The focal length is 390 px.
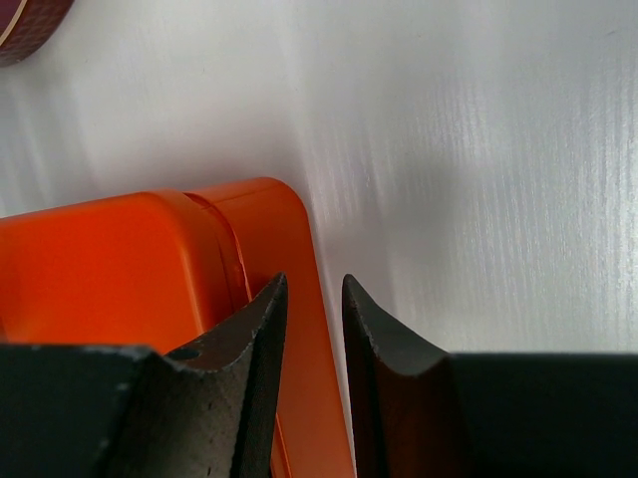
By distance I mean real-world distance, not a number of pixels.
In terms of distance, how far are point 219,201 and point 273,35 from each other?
0.077 metres

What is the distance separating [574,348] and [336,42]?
0.145 m

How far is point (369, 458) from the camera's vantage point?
3.11 inches

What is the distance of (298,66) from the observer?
159 millimetres

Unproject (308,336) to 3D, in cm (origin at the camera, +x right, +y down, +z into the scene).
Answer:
(-0.5, 4.1, 16.3)

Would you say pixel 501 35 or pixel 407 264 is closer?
pixel 501 35

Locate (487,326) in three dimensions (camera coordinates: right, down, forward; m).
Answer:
(0.065, 0.034, 0.152)

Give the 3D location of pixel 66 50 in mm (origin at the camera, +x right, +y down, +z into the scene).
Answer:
(-141, -105, 215)

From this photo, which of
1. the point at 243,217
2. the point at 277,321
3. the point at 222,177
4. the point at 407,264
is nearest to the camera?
the point at 277,321

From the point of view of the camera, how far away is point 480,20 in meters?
0.128

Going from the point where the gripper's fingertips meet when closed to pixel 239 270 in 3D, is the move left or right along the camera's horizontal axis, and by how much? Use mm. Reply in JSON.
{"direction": "left", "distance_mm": 25}

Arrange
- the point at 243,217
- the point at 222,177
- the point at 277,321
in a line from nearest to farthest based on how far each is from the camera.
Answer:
1. the point at 277,321
2. the point at 243,217
3. the point at 222,177

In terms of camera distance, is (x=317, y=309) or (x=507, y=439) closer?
(x=507, y=439)

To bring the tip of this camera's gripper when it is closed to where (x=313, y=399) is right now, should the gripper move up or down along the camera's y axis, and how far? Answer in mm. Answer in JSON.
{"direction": "down", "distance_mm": 50}

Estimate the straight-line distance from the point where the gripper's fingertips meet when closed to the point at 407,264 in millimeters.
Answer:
40

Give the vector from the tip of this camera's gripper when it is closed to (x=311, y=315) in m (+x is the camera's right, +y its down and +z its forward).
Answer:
(-0.001, 0.015, 0.017)

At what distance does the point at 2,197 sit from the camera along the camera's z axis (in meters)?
0.279

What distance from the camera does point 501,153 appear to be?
13.5 centimetres

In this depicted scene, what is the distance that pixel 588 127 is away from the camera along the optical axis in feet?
0.403

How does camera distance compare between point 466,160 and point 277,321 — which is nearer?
point 277,321

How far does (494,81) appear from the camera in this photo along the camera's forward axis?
13.1cm

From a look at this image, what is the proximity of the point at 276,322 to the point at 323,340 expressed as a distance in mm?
64

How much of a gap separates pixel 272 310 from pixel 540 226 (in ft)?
0.319

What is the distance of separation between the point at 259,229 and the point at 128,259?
47 mm

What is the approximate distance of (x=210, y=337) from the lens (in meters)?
0.088

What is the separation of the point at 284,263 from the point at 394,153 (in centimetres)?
6.0

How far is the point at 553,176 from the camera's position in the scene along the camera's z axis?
0.130 m
